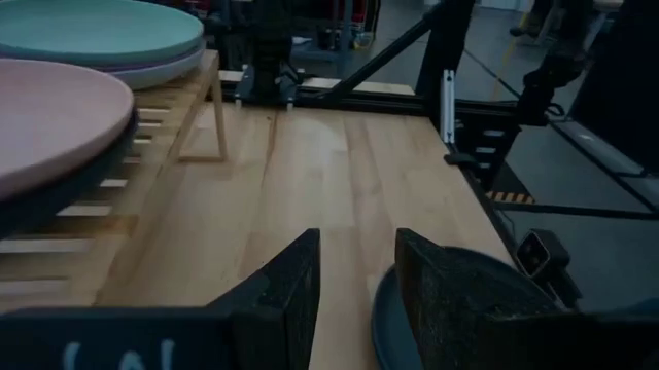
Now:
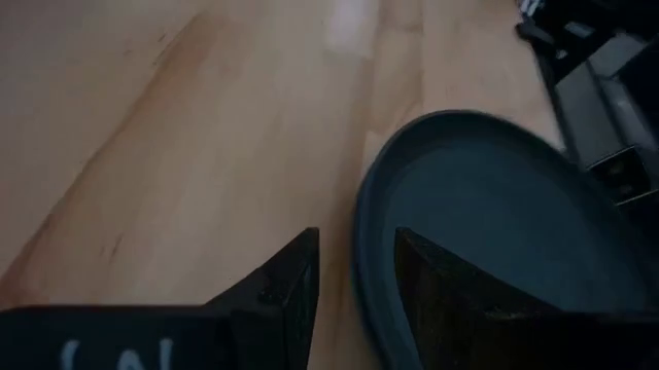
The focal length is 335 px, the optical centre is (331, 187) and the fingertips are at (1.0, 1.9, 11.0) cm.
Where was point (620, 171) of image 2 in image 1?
[530, 249]
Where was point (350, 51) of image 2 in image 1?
[341, 226]
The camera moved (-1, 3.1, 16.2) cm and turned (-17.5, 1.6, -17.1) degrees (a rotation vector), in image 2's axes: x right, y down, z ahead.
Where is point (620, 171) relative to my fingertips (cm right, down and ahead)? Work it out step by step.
Match in image 1: (530, 249)
Lens distortion: small
Without the rotation = (530, 249) rotated by (17.5, -1.6, 17.1) degrees = (500, 199)
Shift in x = 500 - 620 = -120 px
Pixels from centre = 500 - 331 = 169 px
Depth = (focal length * move right - pixels from centre * move ahead) / shift = (335 * (-1) - 169 * 16.2) / (-120) = (-335 - 2737.8) / (-120) = -3072.8 / (-120) = 25.6 cm
Right of the camera ~ 22.4 cm
Down from the camera ~ -1.3 cm
Offset = (right, down, depth) - fingertips = (22.4, -1.3, 25.6) - (1.0, 1.9, 11.0) = (21.4, -3.2, 14.6) cm
Between the fingers? no
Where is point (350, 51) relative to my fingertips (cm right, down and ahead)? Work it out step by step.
Match in image 1: (341, 226)
Lens distortion: small
Without the rotation = (341, 226) rotated by (17.5, -1.6, 17.1) degrees = (335, 124)
Shift in y = 124 - 51 = 73 px
Pixels from centre = 124 - 187 = -63 px
Depth = (focal length * move down - pixels from centre * move ahead) / shift = (335 * 3.1 - (-63) * 16.2) / 73 = (1038.5 - (-1020.6)) / 73 = 2059.1 / 73 = 28.2 cm
Right of the camera ~ 1.6 cm
Down from the camera ~ -11.6 cm
Offset = (right, down, depth) - fingertips = (1.6, -11.6, 28.2) - (1.0, 1.9, 11.0) = (0.6, -13.5, 17.2) cm
Between the fingers? no
